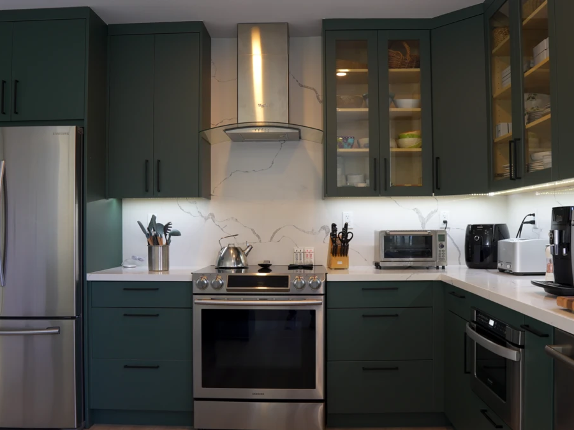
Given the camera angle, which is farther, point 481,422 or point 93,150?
point 93,150

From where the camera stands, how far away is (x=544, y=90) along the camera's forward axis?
219 centimetres

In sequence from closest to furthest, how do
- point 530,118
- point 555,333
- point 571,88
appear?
point 555,333
point 571,88
point 530,118

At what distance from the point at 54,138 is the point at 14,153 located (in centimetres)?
24

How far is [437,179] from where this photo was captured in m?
3.05

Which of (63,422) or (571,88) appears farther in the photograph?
(63,422)

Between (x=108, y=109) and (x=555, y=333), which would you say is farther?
(x=108, y=109)

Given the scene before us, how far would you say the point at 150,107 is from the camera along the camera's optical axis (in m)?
3.14

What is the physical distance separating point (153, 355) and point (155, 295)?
1.15ft

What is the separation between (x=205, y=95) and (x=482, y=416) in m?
2.50

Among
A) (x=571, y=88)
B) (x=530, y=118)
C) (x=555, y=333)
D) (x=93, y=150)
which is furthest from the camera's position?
(x=93, y=150)

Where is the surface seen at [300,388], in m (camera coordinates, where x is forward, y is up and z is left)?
(2.70, -0.99, -0.07)

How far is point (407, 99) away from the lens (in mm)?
3083

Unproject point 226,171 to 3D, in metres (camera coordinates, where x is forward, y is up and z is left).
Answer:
(3.41, 0.31, 0.44)

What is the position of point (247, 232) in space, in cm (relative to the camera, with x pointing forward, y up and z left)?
(340, -12, 28)

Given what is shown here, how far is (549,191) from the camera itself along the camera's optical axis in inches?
106

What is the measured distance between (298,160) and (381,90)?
0.75m

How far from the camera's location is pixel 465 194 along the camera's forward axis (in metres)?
2.98

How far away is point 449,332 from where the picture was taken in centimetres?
263

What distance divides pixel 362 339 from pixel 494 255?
101 cm

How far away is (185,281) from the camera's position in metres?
2.78

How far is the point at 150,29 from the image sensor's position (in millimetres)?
3163

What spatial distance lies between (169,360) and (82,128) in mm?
1471
